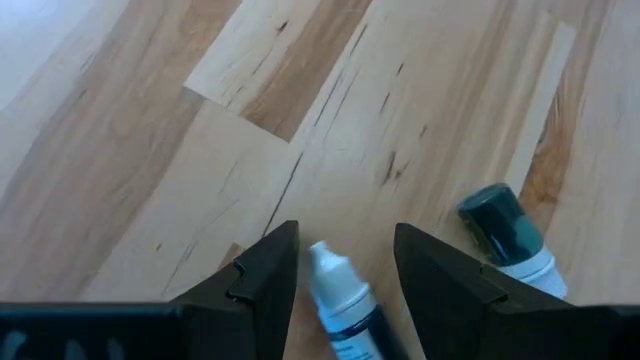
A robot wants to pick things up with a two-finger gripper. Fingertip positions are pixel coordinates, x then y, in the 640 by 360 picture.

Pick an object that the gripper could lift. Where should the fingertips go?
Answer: [[459, 275], [536, 215]]

